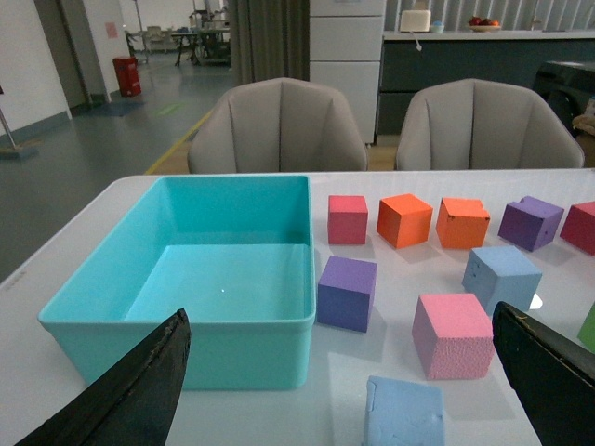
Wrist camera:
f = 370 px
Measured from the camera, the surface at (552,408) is 0.080 m away.
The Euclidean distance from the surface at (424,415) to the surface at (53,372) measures 0.371 m.
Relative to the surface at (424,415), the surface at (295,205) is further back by 0.316 m.
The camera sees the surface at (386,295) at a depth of 0.486 m.
